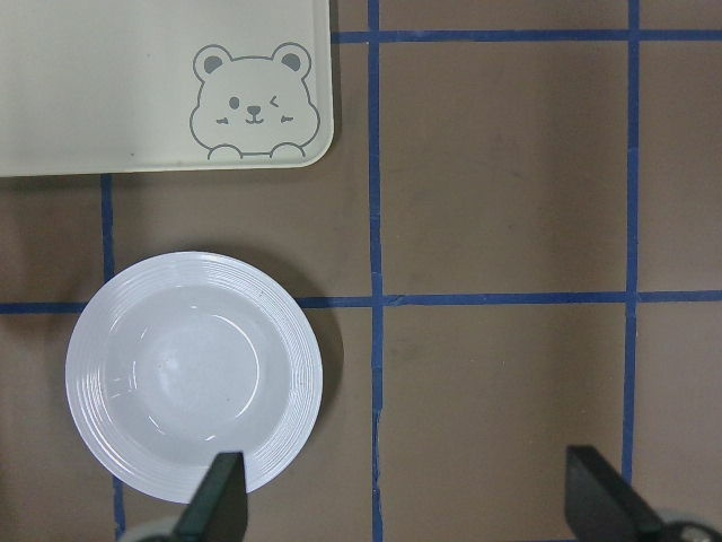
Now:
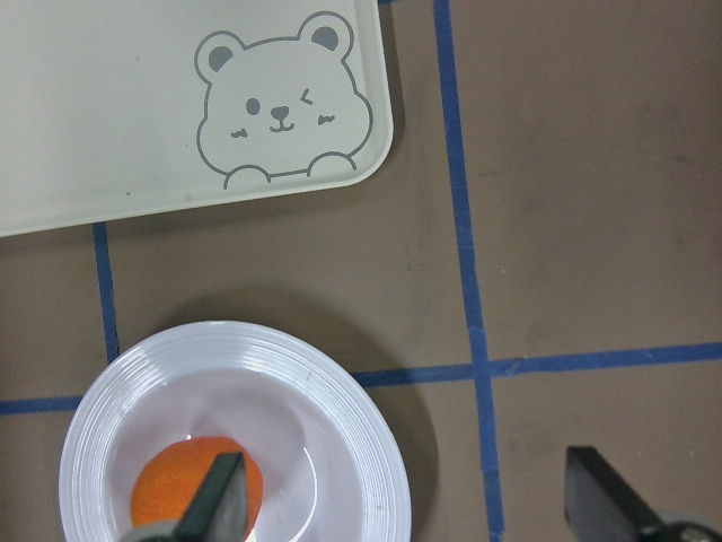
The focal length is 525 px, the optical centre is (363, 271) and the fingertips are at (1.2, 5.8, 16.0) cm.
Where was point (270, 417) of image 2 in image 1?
[229, 322]
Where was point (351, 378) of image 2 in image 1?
[290, 297]
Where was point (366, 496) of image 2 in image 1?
[293, 376]
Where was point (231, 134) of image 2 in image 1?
[216, 121]
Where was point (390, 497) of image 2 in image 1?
[310, 377]
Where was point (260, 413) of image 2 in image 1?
[221, 320]
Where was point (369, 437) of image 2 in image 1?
[299, 337]
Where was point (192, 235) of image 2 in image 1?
[180, 190]
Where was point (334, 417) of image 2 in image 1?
[276, 322]
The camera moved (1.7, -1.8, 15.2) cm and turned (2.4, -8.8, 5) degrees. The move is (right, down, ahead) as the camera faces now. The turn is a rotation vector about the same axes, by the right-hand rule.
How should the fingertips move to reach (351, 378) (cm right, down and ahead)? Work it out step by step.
Match in image 1: (290, 297)
Lens distortion: small
Corrected for the turn = (290, 297) rotated by (-2.4, 8.8, -5) degrees = (374, 322)
Parallax in y = 322 - 378 = -56 px
Pixels from centre = 322 - 271 = 51 px
Depth = (focal length · move down - pixels from centre · move ahead) / parallax = (525 · (-1.8) - 51 · 15.2) / (-56) = (-945 - 775.2) / (-56) = -1720.2 / (-56) = 30.7 cm
Right of the camera = (x - centre x) · depth / focal length = (351 - 363) · 30.7 / 525 = -0.7 cm
Down from the camera = (y - centre y) · depth / focal length = (378 - 271) · 30.7 / 525 = 6.3 cm
From the fingertips = (right, down, depth) - fingertips = (-0.7, 6.3, 30.7) - (1.2, 5.8, 16.0) = (-1.9, 0.5, 14.7) cm
Is that point where the fingertips would close? no
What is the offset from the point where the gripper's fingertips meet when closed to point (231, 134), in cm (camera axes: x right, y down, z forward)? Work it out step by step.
Match in image 1: (216, 121)
Lens distortion: small
Corrected for the turn = (216, 121) rotated by (-2.4, 8.8, -5) degrees = (290, 158)
Parallax in x = 290 - 231 = 59 px
Pixels from centre = 290 - 363 = -73 px
Depth = (focal length · move right - pixels from centre · move ahead) / parallax = (525 · 1.7 - (-73) · 15.2) / 59 = (892.5 - (-1109.6)) / 59 = 2002.1 / 59 = 33.9 cm
Right of the camera = (x - centre x) · depth / focal length = (231 - 363) · 33.9 / 525 = -8.5 cm
Down from the camera = (y - centre y) · depth / focal length = (134 - 271) · 33.9 / 525 = -8.8 cm
From the fingertips = (right, down, depth) - fingertips = (-8.5, -8.8, 33.9) - (1.2, 5.8, 16.0) = (-9.7, -14.6, 17.9) cm
Is that point where the fingertips would close? no
